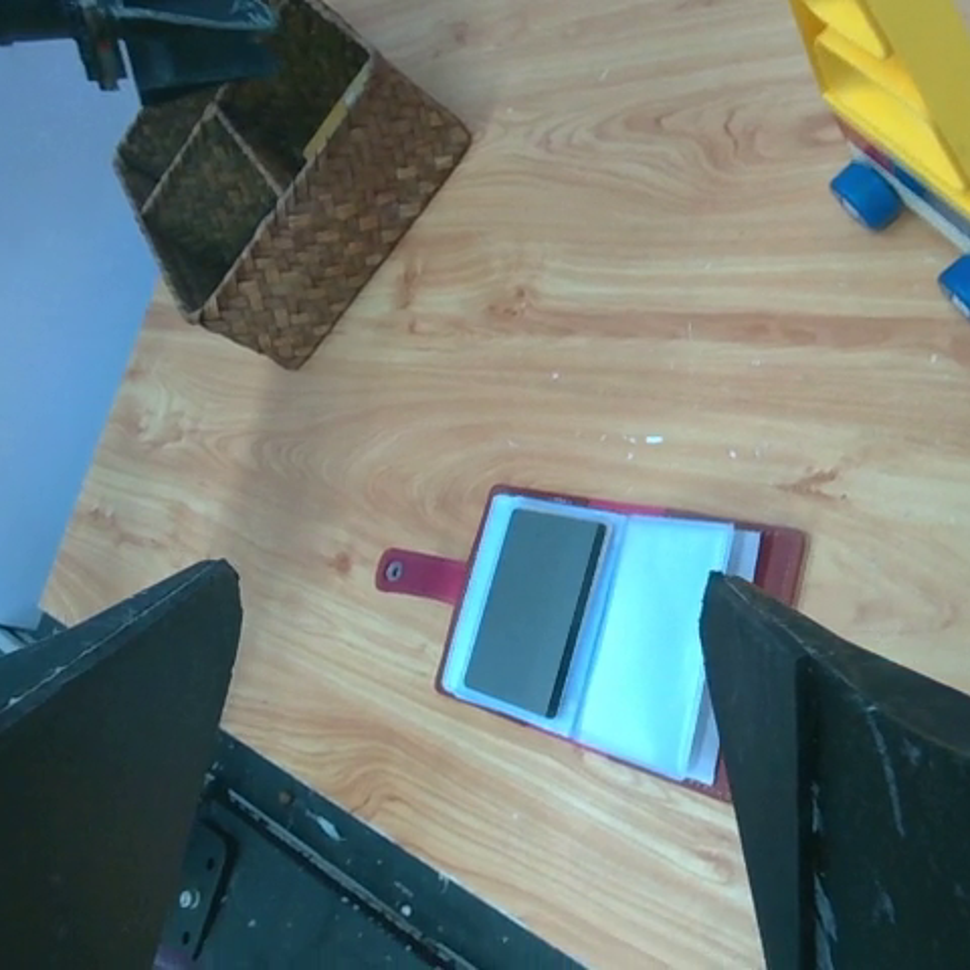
* **forward gap from the jaw tips along the approach axis to the red cover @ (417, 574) (centimeters):** 16
* **the red cover left or right of hand:** left
